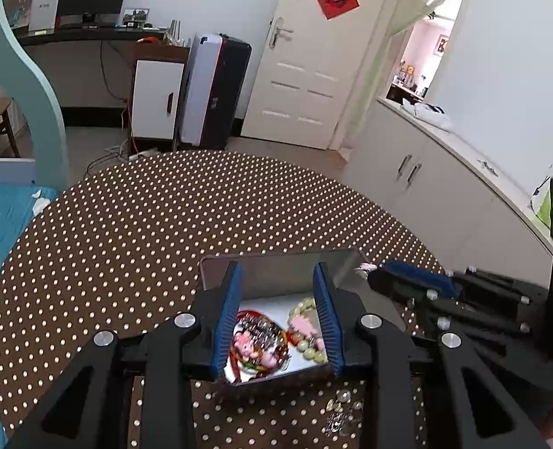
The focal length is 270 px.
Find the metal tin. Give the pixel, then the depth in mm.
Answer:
(278, 265), 219 mm

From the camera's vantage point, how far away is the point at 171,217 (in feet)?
0.989

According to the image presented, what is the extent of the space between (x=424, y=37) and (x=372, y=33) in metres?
3.151

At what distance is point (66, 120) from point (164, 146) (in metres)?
1.067

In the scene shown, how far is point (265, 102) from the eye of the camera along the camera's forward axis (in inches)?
80.00

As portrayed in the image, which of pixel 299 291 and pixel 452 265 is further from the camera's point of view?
pixel 452 265

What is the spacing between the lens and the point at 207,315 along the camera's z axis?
0.278 ft

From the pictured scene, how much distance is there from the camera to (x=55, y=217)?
0.237 metres

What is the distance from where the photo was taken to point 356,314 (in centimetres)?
8.8

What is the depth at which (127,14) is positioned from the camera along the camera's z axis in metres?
1.209

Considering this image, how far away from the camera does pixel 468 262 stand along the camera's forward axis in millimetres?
797

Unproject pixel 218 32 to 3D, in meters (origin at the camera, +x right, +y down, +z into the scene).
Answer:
(-0.426, -1.381, 1.589)

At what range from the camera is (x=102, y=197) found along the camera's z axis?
0.940ft

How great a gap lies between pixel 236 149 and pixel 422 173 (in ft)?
4.675

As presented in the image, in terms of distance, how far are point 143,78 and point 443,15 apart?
4.698m

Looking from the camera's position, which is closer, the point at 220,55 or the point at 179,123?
the point at 220,55

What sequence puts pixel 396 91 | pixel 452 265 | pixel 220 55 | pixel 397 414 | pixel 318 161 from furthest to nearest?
pixel 396 91 → pixel 318 161 → pixel 220 55 → pixel 452 265 → pixel 397 414

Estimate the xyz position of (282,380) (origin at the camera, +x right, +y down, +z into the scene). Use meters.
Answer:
(0.004, 0.097, 0.150)
